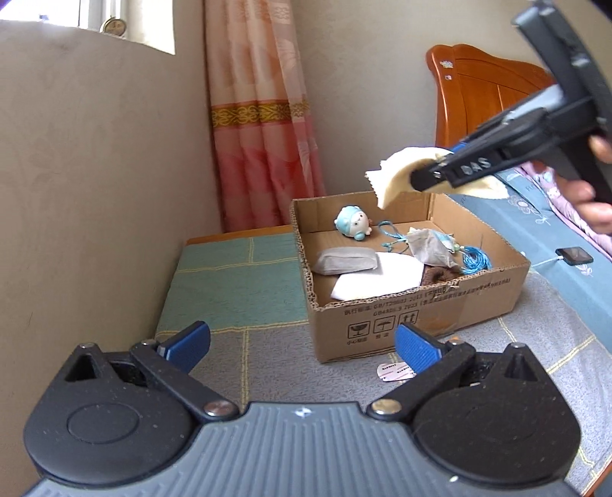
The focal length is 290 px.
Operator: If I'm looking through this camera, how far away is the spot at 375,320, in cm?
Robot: 23.7
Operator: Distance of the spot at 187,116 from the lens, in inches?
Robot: 20.9
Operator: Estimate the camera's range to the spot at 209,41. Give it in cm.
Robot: 60.3
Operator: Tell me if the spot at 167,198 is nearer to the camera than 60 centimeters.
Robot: yes
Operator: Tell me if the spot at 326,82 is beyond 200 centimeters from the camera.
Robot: no
